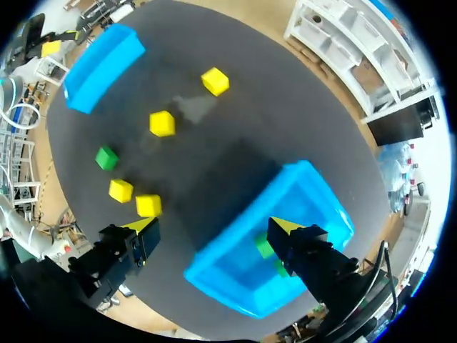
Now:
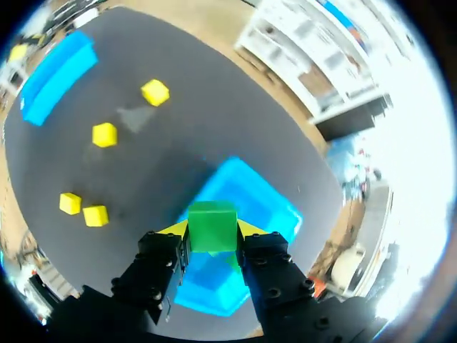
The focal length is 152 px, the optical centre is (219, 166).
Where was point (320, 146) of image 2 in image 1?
[373, 149]
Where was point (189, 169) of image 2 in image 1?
[253, 166]
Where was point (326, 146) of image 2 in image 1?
[377, 149]
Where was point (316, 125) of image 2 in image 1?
[368, 125]
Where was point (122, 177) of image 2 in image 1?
[179, 169]
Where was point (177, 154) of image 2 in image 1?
[241, 149]
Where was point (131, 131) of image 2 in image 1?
[191, 121]
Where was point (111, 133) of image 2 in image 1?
[169, 123]
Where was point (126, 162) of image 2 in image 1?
[184, 154]
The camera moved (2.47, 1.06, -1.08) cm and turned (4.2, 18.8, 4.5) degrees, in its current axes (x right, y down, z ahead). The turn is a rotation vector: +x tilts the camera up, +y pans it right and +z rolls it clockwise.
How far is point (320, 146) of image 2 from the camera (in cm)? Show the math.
Match in image 1: (373, 149)
Lens distortion: too large to triangulate
Estimated depth ~ 134.1 cm
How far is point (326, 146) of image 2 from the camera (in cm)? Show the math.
Match in image 1: (377, 149)
Lens distortion: too large to triangulate
Estimated depth ~ 137.3 cm
